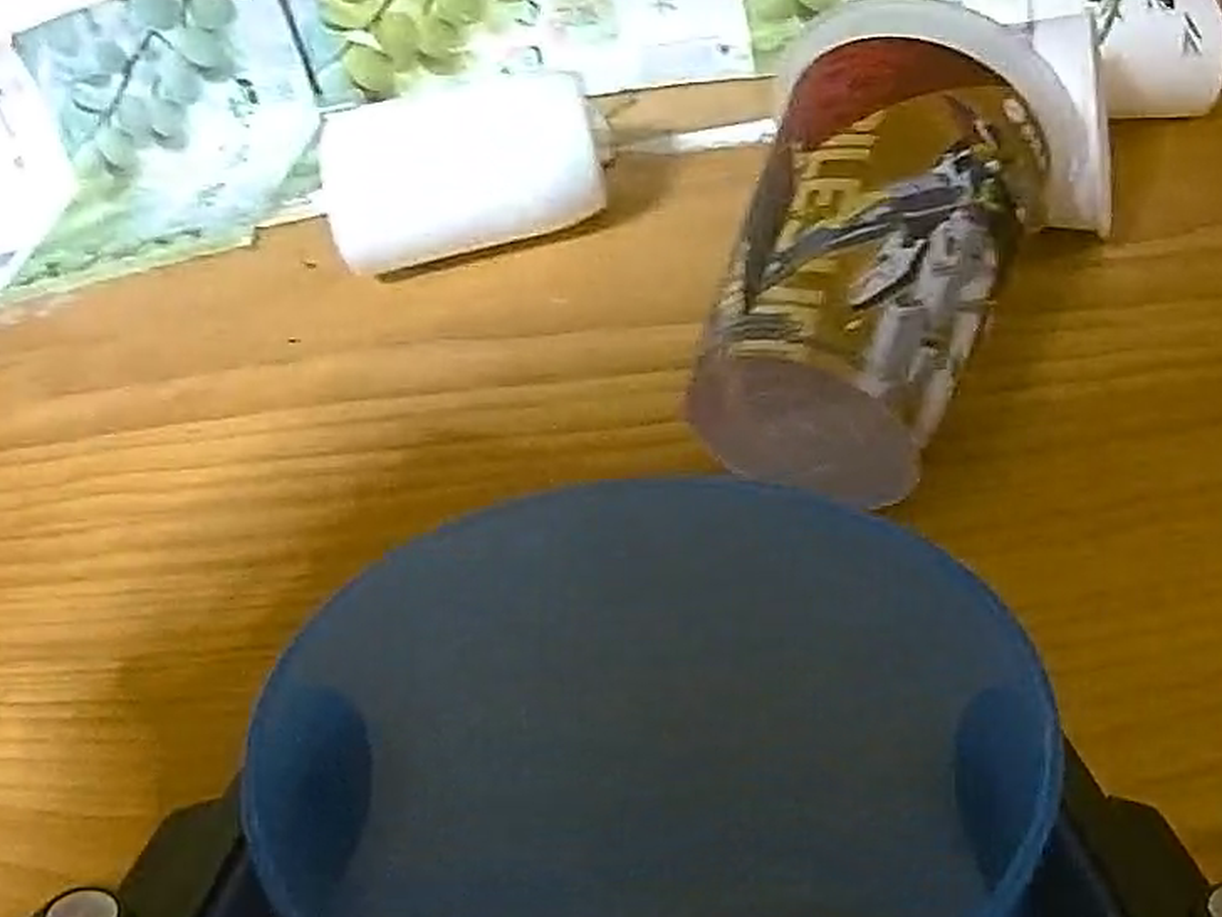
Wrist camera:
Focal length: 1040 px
Treated as a south-up map, would the printed cup at pixel (863, 286) lie to the north of the blue cup at pixel (653, 857)? Answer in JSON.
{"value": "no"}
First claim: the printed cup at pixel (863, 286) is closer to the camera than the blue cup at pixel (653, 857). Second claim: the blue cup at pixel (653, 857) is closer to the camera than the printed cup at pixel (863, 286). Which should be rejected, the first claim or the second claim? Answer in JSON.
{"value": "the first claim"}
Would a robot be mistaken if it reported that the white cup at pixel (469, 193) appears left of the printed cup at pixel (863, 286) in the camera image? Answer in JSON.
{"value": "no"}
If the white cup at pixel (469, 193) were put where the blue cup at pixel (653, 857) is and the blue cup at pixel (653, 857) where the white cup at pixel (469, 193) is, would the blue cup at pixel (653, 857) be moving away from the camera? Answer in JSON.
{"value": "yes"}
In an unmirrored copy of the camera image, which side of the blue cup at pixel (653, 857) would the printed cup at pixel (863, 286) appear on: right or left? Answer in JSON.
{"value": "right"}
Reading the image from its left edge, does the blue cup at pixel (653, 857) come later than the white cup at pixel (469, 193)? Answer in JSON.
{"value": "yes"}
